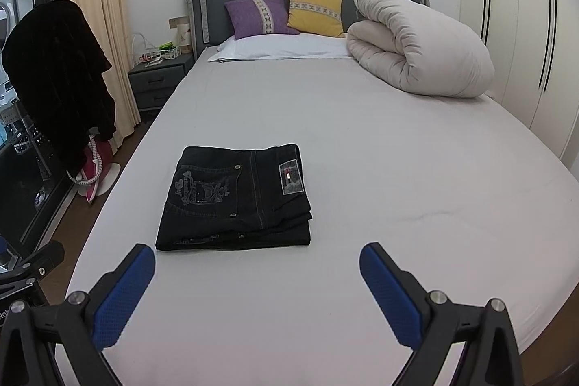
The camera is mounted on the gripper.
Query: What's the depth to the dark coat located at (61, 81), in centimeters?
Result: Looks like 95cm.
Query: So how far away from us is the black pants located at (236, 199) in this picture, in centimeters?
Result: Maybe 43cm.
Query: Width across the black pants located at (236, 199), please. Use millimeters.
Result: 250mm or so.
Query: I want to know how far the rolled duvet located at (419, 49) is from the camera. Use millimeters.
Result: I'd say 783mm.
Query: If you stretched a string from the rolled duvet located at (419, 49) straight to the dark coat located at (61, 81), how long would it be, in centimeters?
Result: Approximately 169cm.
